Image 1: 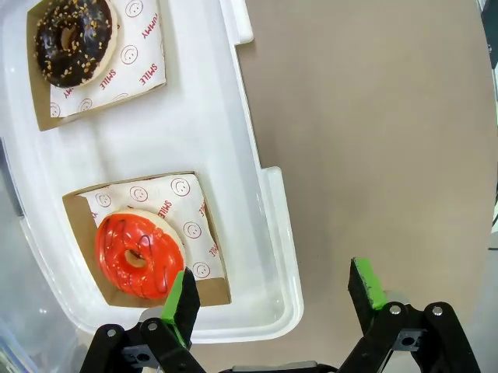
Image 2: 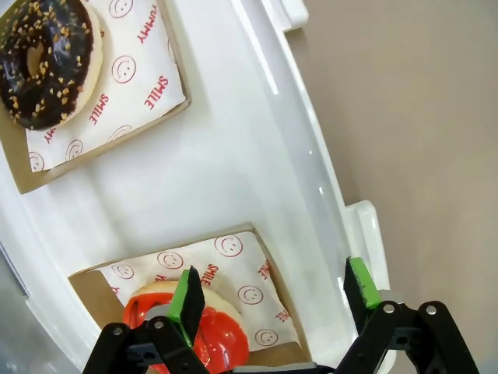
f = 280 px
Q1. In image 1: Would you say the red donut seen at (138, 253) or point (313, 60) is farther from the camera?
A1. red donut seen at (138, 253)

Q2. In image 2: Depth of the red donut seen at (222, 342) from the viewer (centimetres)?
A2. 16.7

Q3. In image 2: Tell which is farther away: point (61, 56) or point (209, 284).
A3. point (209, 284)

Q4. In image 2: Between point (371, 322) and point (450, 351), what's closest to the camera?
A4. point (450, 351)

